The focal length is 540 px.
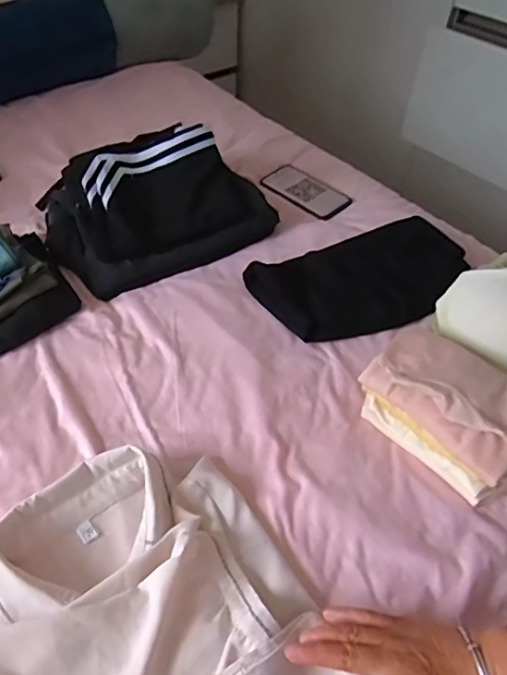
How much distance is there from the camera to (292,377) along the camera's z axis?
689 mm

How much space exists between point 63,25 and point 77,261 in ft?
2.483

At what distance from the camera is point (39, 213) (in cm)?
90.0

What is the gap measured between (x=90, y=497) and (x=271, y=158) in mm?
740

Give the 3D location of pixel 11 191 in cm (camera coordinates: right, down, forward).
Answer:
(-44.2, -26.6, 96.9)

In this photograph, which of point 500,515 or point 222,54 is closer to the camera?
point 500,515

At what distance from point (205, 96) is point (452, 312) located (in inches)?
32.25

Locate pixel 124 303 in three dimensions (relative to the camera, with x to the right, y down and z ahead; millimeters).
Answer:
(-190, -50, 780)

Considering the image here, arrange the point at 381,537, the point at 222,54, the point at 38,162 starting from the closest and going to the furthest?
the point at 381,537
the point at 38,162
the point at 222,54

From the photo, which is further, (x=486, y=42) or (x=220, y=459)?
(x=486, y=42)

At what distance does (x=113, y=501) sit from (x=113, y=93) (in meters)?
1.018

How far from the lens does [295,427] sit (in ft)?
2.092

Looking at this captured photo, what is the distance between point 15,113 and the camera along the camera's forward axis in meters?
1.178

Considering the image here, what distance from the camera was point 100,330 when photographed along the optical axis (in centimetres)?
73.2

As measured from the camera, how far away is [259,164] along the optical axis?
1.039 meters

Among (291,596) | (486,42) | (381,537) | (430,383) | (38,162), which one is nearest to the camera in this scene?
(291,596)

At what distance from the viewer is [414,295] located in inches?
30.97

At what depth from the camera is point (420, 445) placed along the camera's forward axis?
0.622 m

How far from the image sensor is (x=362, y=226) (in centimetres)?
90.1

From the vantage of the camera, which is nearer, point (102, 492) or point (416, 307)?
point (102, 492)

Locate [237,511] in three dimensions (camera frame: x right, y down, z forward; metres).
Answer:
(-0.017, 0.183, 0.556)

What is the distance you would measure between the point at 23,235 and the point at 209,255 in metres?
0.317

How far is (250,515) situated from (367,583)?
5.09 inches
